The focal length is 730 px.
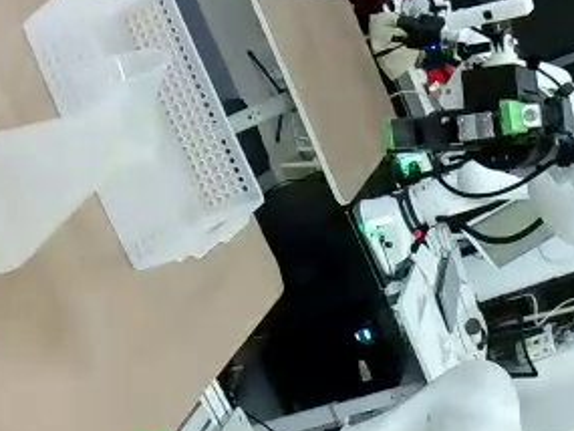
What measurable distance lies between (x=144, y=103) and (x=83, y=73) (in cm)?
19.9

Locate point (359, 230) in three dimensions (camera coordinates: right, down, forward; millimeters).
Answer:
(192, 40, 1936)

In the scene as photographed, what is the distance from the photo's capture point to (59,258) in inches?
23.91

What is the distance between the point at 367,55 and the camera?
2.74 meters

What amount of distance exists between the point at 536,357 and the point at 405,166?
2553 mm

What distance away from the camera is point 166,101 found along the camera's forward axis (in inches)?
33.65

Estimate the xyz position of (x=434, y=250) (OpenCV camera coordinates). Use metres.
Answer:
(0.495, 0.119, 2.429)

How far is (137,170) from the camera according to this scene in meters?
0.78

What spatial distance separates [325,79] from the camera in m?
2.09

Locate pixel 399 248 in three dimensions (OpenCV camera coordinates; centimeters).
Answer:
(31.1, 9.2, 200.2)

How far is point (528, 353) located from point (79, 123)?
14.746ft

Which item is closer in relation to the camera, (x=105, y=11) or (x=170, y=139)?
(x=105, y=11)

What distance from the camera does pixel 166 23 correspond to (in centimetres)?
82.9

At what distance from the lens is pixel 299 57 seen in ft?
6.33

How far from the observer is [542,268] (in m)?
3.15

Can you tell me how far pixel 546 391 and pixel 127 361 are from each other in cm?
433.9

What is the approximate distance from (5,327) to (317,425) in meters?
1.76

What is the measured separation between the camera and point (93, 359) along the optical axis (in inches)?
23.61

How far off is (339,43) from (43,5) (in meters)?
1.84
